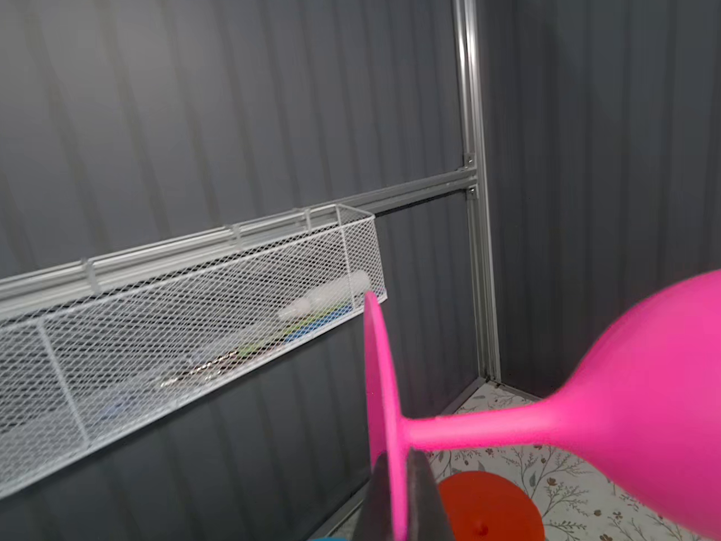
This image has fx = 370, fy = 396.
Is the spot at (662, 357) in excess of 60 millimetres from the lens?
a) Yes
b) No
a) Yes

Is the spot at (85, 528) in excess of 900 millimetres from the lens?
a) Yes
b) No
b) No

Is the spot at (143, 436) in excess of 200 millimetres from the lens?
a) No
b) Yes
b) Yes

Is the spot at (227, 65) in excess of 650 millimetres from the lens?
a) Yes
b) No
b) No

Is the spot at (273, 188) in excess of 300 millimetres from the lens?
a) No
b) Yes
b) Yes

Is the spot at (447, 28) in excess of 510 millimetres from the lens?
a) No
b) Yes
b) Yes

